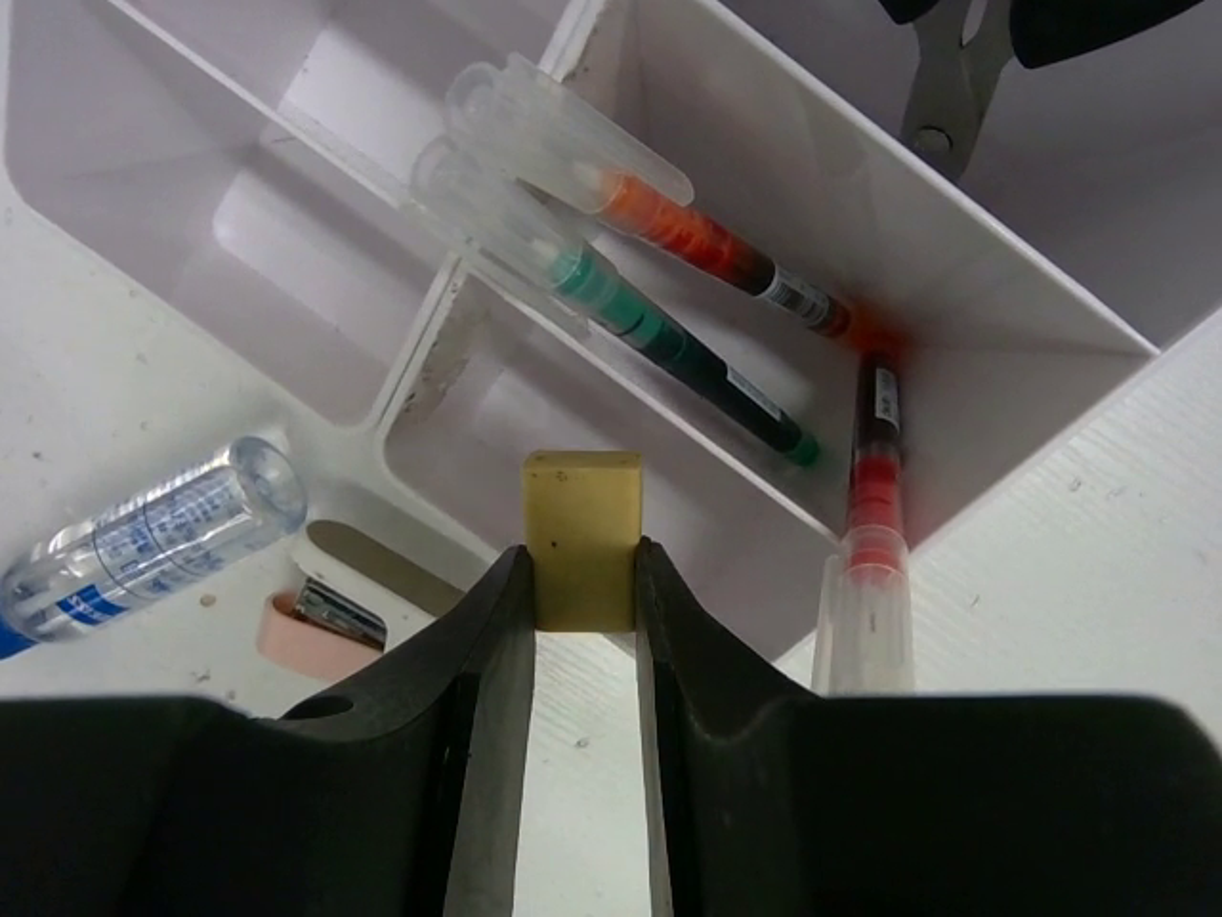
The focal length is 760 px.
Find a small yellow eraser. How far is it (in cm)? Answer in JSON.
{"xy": [579, 495], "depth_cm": 13.5}
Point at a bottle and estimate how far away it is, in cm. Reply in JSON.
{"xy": [117, 562], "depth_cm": 20.8}
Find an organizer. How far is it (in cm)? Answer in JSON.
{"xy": [226, 144], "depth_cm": 20.4}
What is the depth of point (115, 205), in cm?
17.7
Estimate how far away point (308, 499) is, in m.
0.234
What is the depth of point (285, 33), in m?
0.198
